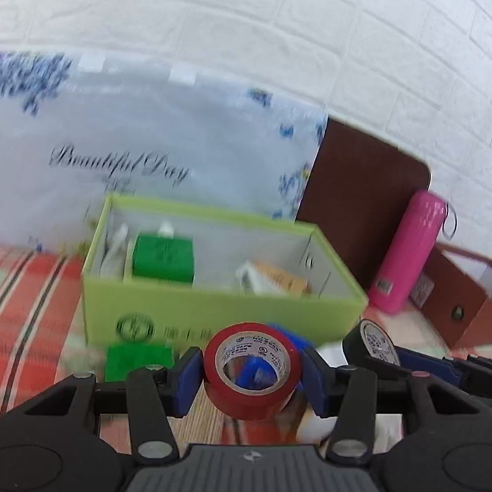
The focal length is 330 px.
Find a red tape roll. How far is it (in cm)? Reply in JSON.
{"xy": [239, 340], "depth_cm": 14.4}
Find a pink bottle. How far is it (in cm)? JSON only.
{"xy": [424, 216], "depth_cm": 43.4}
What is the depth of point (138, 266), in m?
0.307
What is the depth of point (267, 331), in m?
0.143
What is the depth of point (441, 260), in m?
0.490
